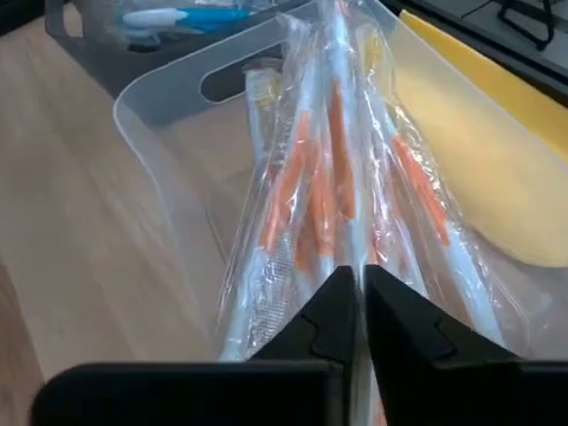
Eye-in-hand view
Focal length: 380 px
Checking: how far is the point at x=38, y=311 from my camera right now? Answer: Approximately 23.5 centimeters.
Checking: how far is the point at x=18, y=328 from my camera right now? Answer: Approximately 23.3 centimeters.
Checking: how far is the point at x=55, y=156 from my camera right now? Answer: Approximately 30.5 centimeters.
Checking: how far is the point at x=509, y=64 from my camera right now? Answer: Approximately 22.5 centimeters.
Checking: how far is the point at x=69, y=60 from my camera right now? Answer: Approximately 37.1 centimeters.
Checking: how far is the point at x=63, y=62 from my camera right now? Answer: Approximately 37.2 centimeters.
